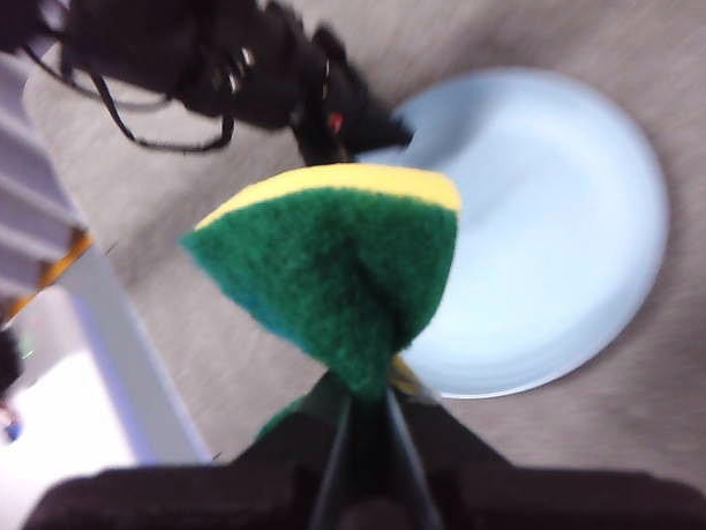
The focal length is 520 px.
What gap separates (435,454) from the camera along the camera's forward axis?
8.2 cm

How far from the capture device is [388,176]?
96mm

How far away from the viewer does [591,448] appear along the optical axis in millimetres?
273

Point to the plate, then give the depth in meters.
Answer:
(543,221), 0.319 meters

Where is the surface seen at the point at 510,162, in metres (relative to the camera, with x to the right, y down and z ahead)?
(0.104, -0.068, 0.340)

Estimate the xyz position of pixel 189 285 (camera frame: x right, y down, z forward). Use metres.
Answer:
(-0.131, 0.017, 0.424)

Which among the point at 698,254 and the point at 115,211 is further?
the point at 115,211

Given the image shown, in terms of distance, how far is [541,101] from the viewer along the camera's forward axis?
0.33m

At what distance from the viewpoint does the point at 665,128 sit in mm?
315

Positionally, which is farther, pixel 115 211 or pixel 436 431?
pixel 115 211

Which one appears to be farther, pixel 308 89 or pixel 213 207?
pixel 213 207

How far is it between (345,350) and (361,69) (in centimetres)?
37.7

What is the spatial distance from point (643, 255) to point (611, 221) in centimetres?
2.7

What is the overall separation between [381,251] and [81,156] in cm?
54.6

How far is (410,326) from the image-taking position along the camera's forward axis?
0.11m

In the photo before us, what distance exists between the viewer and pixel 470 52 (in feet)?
1.28

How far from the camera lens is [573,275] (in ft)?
0.98

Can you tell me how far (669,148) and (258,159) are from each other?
0.30 meters
